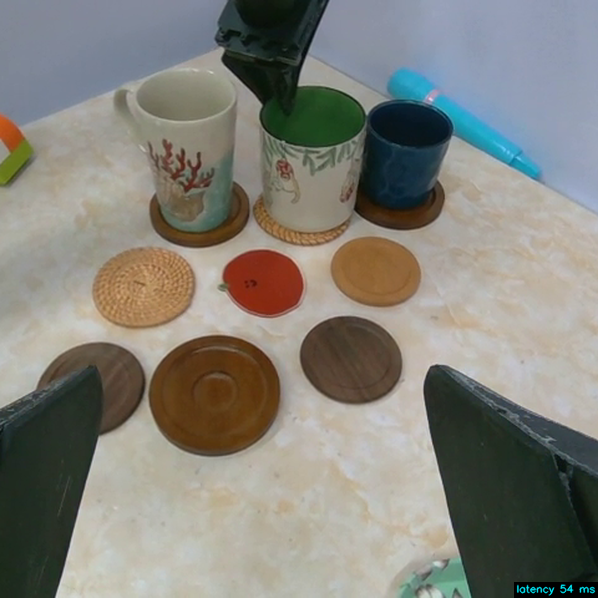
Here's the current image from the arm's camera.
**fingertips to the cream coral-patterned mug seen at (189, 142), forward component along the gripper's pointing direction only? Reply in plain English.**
The forward offset of the cream coral-patterned mug seen at (189, 142) from the gripper's fingertips along the gripper's pointing direction is 13.1 inches.

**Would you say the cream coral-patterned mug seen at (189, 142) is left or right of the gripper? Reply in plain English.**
The cream coral-patterned mug seen at (189, 142) lies to the gripper's left.

